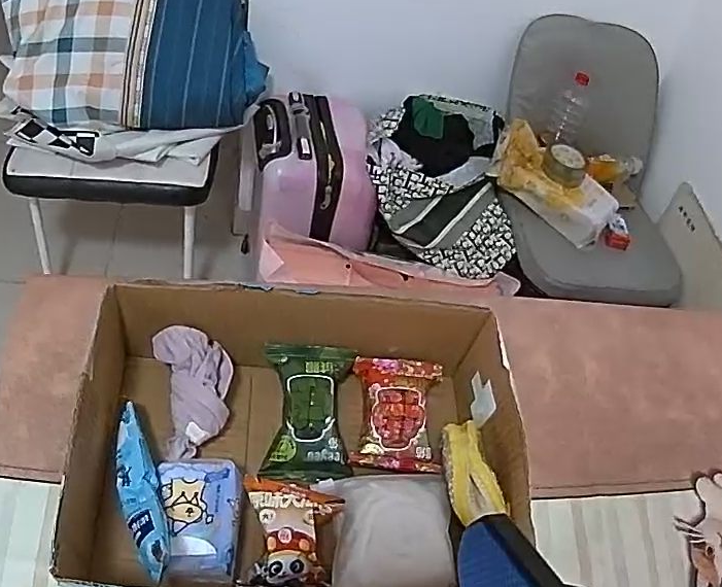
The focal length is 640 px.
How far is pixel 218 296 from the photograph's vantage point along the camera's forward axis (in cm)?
51.4

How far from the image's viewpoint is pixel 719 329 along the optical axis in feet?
2.566

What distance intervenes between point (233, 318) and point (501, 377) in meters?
0.235

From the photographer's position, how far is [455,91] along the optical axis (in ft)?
4.529

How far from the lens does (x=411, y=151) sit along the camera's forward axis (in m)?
1.323

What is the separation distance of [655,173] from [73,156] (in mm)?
1322

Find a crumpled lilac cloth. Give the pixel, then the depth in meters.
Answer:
(195,386), 0.507 meters

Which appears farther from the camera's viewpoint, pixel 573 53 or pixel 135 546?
pixel 573 53

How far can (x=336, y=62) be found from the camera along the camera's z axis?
130.7cm

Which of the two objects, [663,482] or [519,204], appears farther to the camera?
[519,204]

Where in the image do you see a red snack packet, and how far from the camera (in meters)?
(396, 414), 0.544 meters

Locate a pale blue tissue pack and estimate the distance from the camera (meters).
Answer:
(195,522), 0.451 meters

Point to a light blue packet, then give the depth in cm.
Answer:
(138, 505), 43.1 cm

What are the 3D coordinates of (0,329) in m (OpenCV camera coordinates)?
(-0.874, 0.082, 1.361)

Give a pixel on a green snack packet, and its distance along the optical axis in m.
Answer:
(305, 422), 0.522 m

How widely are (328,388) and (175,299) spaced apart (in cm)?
15.1

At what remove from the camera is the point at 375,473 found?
530 mm

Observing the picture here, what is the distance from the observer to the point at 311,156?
46.21 inches

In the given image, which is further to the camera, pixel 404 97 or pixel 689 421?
pixel 404 97

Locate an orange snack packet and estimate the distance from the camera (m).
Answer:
[287,536], 0.453 m

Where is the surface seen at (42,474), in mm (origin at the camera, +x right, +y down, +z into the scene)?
(-271, 158, 480)

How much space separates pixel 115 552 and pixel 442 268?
930mm

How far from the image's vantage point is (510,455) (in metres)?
0.489
